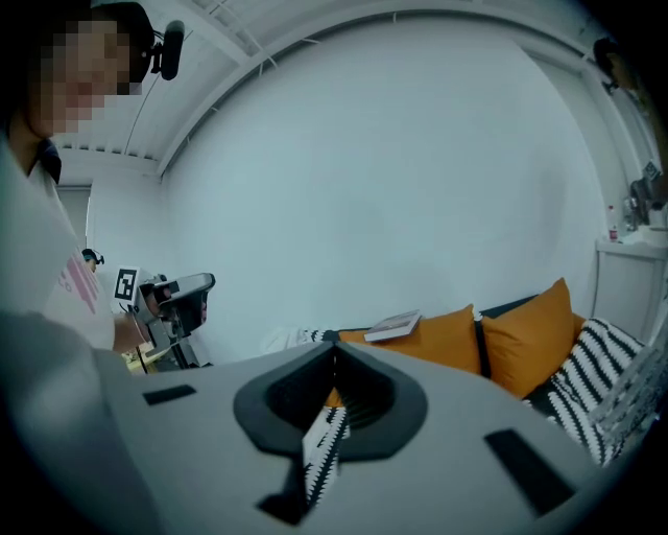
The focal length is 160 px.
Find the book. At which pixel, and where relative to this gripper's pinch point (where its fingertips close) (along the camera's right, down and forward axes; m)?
[392, 326], offset (0.189, 0.143, 0.364)

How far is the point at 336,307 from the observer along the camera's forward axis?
73.7 centimetres

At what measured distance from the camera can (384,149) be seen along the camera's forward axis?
56.6 centimetres

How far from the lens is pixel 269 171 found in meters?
0.75

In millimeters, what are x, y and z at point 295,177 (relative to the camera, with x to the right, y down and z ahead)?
(-204, -445, 709)

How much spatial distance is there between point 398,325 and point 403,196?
19.27 inches

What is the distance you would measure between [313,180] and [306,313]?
2.206 ft

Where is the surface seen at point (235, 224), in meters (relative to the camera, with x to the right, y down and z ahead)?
(-0.646, -0.267, 0.879)

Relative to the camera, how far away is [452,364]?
39.2 cm

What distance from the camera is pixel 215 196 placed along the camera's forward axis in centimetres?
92.4

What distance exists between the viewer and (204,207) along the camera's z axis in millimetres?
985

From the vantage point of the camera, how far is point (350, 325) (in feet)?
2.38

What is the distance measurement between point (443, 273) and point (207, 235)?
5.022 ft

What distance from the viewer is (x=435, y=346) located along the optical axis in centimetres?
41.3

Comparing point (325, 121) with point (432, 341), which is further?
point (325, 121)

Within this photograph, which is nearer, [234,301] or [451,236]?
[451,236]

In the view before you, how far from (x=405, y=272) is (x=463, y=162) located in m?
0.54

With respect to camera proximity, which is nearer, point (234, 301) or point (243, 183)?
point (243, 183)
